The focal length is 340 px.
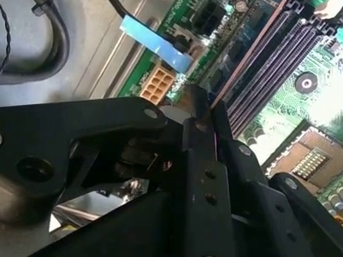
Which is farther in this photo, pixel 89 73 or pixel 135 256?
pixel 89 73

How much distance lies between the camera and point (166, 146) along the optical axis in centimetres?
11.3

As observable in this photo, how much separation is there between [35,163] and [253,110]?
12.8cm

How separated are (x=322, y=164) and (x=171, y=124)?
123 millimetres

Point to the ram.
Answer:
(248, 60)

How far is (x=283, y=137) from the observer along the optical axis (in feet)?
0.63

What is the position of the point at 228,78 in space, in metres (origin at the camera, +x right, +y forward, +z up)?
(0.029, 0.168, 0.025)

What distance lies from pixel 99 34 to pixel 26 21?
0.04 m

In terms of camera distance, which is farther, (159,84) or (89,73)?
(89,73)

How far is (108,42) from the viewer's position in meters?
0.18

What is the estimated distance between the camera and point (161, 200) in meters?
0.09

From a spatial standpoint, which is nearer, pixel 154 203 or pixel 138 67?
pixel 154 203

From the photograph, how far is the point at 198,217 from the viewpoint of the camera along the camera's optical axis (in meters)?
0.07

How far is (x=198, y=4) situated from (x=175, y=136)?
0.07m

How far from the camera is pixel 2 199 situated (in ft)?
0.22

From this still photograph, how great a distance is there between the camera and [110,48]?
18.1cm

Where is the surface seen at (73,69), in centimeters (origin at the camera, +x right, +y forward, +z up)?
(-5.4, 18.8, 3.3)

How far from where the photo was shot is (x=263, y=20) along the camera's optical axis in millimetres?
153
